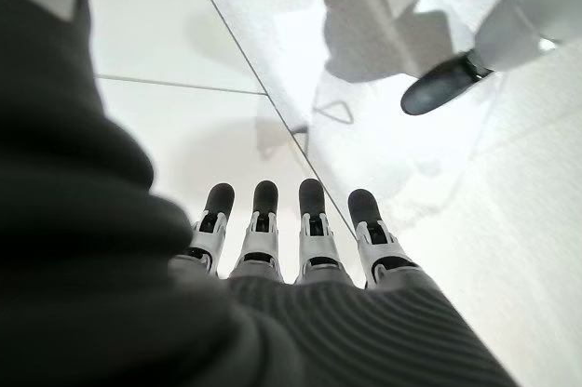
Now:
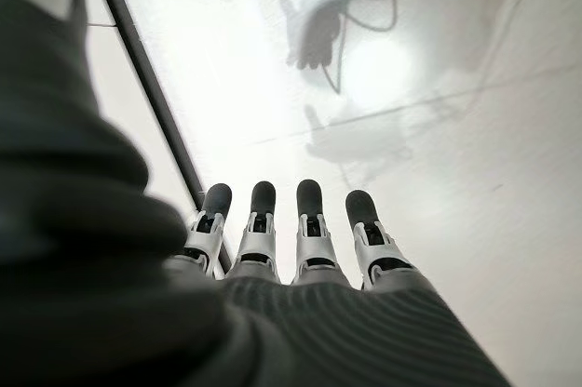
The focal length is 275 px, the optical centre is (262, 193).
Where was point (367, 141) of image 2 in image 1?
[572, 167]
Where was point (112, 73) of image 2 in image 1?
[280, 153]
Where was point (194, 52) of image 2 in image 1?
[335, 120]
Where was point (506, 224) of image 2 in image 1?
out of view
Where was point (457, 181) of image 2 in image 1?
out of view
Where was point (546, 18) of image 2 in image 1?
out of view
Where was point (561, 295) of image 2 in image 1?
out of view
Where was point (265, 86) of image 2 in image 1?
[426, 135]
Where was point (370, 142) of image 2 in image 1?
[575, 168]
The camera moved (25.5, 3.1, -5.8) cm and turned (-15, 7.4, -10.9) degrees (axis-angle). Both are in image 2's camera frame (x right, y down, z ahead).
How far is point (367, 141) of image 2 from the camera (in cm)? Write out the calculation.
Same point in image 1: (572, 167)
Lens distortion: too large to triangulate
Depth ≈ 54.9 cm
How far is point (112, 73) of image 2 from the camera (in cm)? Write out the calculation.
Same point in image 1: (280, 153)
Lens distortion: small
With the camera's turn undone = (280, 153) rotated by (15, -7.4, 10.9) degrees = (259, 76)
Shift in x = 259 - 112 = 147 px
Pixels from centre = 259 - 262 = -3 px
Depth = (focal length * move right - pixels from centre * move ahead) / shift = (275 * 25.5 - (-3) * (-5.8)) / 147 = (7012.5 - 17.4) / 147 = 6995.1 / 147 = 47.6 cm
